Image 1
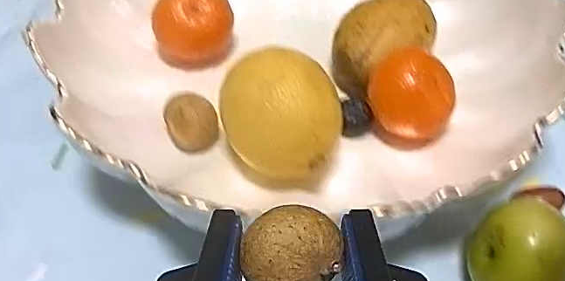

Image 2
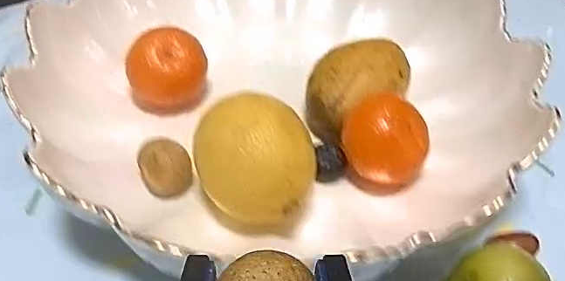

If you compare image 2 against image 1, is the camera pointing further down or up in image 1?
down
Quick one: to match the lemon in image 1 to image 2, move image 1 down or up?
down
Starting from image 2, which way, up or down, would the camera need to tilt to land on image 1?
down
